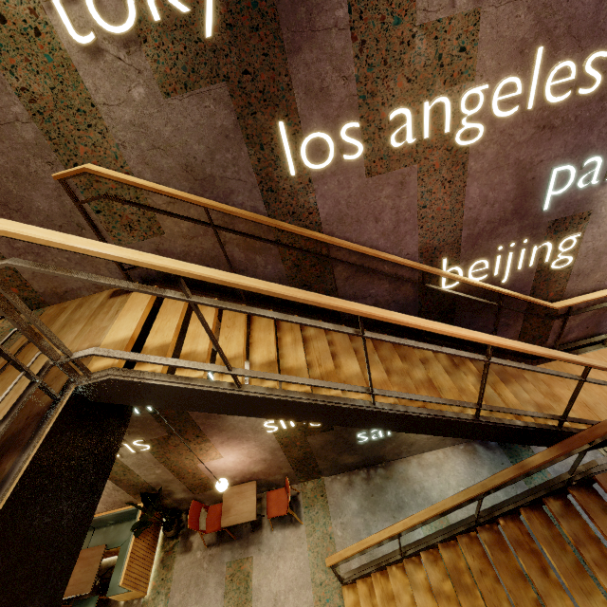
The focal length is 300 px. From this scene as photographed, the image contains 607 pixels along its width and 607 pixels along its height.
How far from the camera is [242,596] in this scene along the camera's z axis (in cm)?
504

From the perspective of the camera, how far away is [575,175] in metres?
3.12

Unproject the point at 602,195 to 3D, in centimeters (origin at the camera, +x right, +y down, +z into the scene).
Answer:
(327, -117, 331)

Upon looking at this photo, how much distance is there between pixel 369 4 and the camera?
2.19 metres

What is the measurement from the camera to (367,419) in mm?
2734

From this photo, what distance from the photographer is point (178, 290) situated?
122 inches

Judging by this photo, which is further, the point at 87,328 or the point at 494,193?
the point at 494,193

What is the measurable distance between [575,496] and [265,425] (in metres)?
3.97

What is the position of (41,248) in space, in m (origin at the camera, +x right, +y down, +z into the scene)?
(-2.49, -0.53, 2.88)

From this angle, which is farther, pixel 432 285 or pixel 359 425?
pixel 432 285

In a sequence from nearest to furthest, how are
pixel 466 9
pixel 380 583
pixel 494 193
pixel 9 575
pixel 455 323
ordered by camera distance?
pixel 9 575
pixel 466 9
pixel 494 193
pixel 455 323
pixel 380 583

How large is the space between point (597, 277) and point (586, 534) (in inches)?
119

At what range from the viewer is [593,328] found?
4.58 meters

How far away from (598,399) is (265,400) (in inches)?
179

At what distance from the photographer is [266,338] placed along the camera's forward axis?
3016 mm

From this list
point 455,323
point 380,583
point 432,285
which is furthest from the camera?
point 380,583

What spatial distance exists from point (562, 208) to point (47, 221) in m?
5.21

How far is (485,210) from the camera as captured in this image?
323 centimetres

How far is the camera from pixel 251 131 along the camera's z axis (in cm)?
255

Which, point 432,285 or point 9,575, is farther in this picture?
point 432,285

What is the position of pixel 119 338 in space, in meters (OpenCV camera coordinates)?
(-1.47, 0.28, 2.43)

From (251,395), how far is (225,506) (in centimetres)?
442

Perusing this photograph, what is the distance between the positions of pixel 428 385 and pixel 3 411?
360 centimetres
